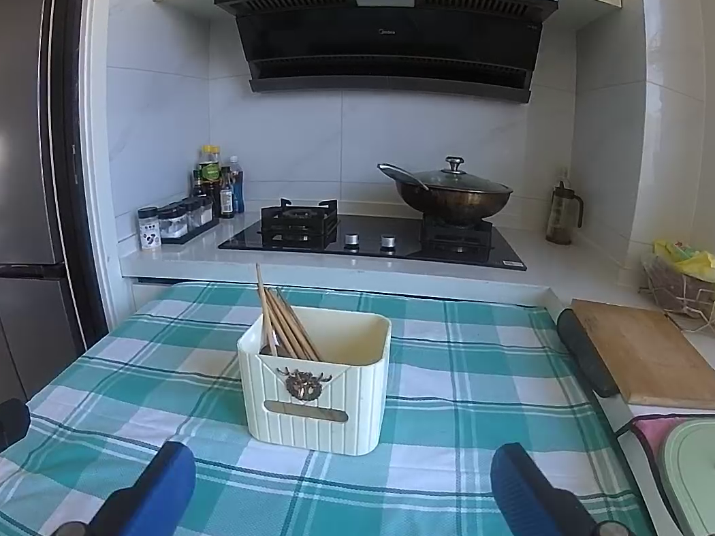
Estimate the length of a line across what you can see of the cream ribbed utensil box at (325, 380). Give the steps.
Actual size ≈ 15.7 cm
Edges: (240, 372), (385, 386)
Apparent size = √((385 − 240)² + (386 − 372)²) = 146 px
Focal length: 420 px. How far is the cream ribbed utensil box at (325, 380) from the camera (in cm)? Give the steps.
Distance = focal length × actual size / apparent size = 420 × 15.7 / 146 = 45.2 cm
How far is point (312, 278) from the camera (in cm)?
89.5
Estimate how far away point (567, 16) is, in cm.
82.7
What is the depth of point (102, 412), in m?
0.514
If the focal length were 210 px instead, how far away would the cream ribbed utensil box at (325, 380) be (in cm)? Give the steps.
Distance = focal length × actual size / apparent size = 210 × 15.7 / 146 = 22.6 cm
